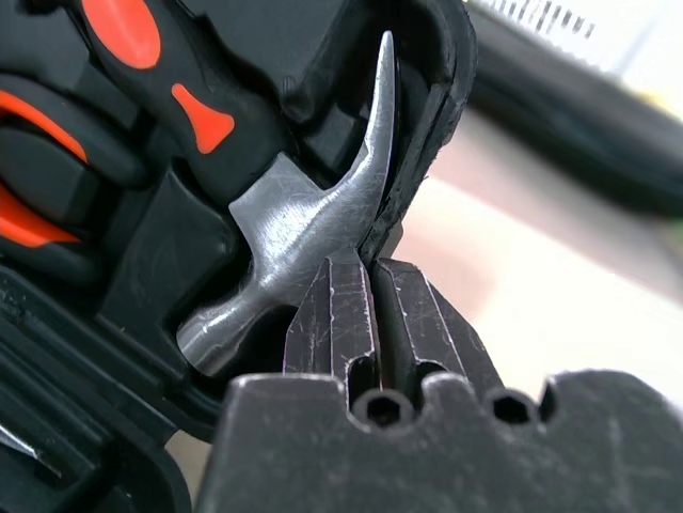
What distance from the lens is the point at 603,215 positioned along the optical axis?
271mm

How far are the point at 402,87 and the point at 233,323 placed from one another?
63mm

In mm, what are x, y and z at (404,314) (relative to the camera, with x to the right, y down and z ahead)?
(11, 9, 66)

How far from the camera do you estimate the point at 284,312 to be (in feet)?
0.320

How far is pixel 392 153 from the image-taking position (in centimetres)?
8.7

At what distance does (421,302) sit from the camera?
0.069 meters

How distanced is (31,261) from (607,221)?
29.8 cm

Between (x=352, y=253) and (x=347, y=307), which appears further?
(x=352, y=253)

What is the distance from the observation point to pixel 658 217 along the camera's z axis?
0.254 metres

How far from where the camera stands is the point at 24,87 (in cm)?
11.2

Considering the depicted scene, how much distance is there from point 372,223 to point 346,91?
0.094ft

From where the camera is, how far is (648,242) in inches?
10.22

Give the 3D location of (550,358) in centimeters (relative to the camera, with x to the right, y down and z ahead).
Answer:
(9.6, 4.7, 19.0)

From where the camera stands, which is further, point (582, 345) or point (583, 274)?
point (583, 274)

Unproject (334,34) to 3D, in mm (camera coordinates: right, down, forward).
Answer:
(0, -44, 84)

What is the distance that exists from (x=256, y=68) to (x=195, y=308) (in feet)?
0.182

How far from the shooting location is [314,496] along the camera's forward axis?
0.032 m

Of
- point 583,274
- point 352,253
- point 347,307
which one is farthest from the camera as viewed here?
point 583,274

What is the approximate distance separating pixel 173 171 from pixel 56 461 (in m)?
0.076

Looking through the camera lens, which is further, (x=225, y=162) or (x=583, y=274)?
(x=583, y=274)

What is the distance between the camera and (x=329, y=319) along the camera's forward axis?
0.065 metres

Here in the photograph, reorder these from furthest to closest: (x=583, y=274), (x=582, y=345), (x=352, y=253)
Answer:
(x=583, y=274) > (x=582, y=345) > (x=352, y=253)

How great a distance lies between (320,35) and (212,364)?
0.075m
